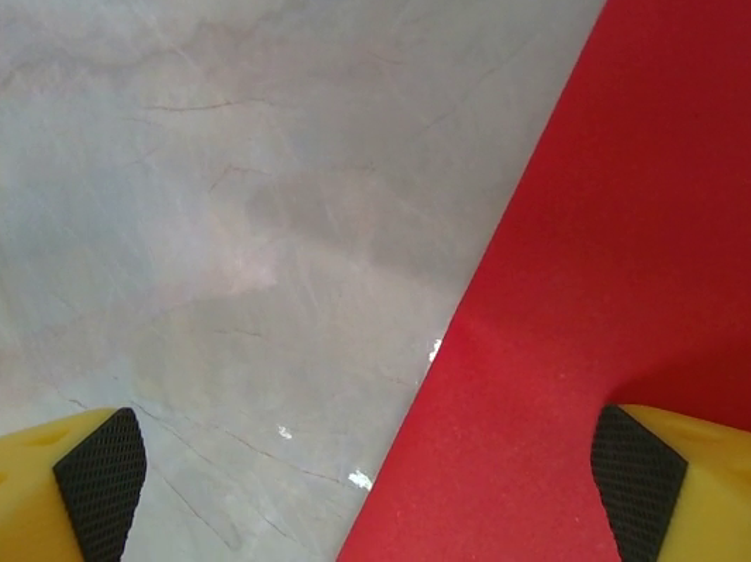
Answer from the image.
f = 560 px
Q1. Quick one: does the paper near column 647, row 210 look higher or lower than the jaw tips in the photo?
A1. higher

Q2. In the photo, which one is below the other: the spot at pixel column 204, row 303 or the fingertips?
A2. the fingertips

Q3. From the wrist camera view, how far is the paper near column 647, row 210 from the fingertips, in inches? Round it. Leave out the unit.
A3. 2

